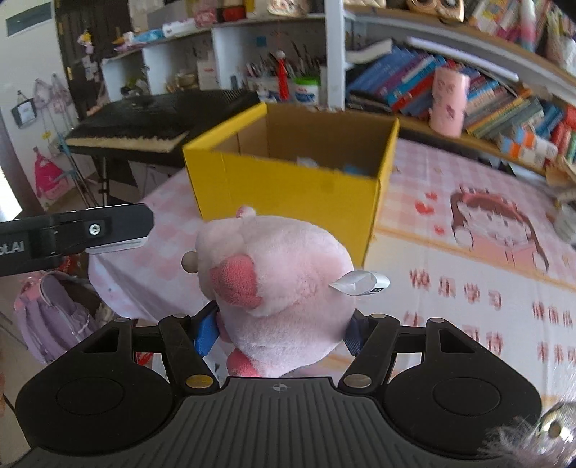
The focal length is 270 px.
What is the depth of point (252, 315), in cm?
9.3
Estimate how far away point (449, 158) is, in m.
0.514
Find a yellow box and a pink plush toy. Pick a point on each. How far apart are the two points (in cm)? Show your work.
Yellow box: pixel (241, 163), depth ≈ 28.1 cm
Pink plush toy: pixel (269, 270), depth ≈ 9.0 cm
Difference in the image plane ≈ 9.9 cm
Depth difference = 28.1 - 9.0 = 19.1 cm
Total distance = √(difference in the image plane² + depth difference²) = √(9.9² + 19.1²) = 21.5 cm
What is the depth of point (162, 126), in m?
0.693
